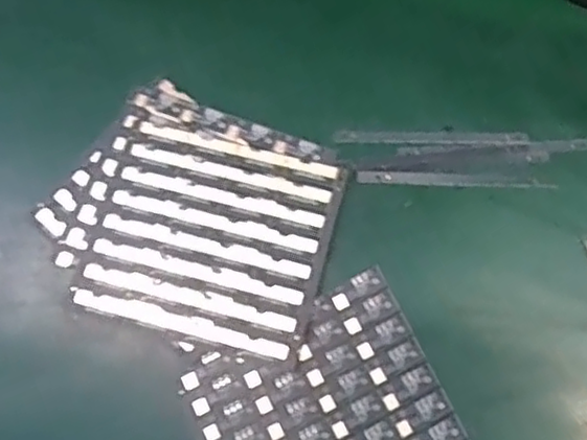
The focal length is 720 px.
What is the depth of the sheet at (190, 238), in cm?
34.2
